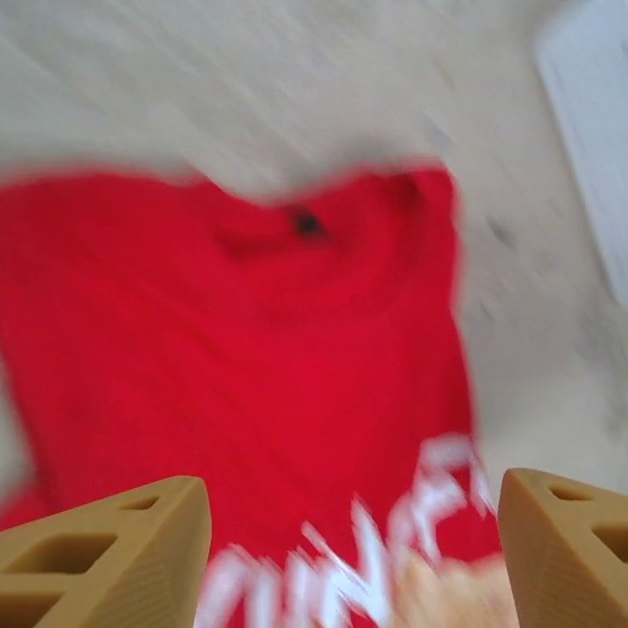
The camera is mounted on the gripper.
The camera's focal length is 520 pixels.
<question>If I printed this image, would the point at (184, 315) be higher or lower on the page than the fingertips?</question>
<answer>The point at (184, 315) is higher in the image.</answer>
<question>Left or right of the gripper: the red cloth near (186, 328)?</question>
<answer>For the red cloth near (186, 328), it's left.</answer>
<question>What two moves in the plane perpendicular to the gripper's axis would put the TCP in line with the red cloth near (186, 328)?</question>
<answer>It's 7.0 cm to the left and 3.5 cm down.</answer>
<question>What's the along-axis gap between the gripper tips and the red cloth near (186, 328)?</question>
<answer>Approx. 12.6 cm.</answer>
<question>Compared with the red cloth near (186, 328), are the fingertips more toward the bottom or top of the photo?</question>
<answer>The fingertips are nearer the bottom of the photo than the red cloth near (186, 328).</answer>
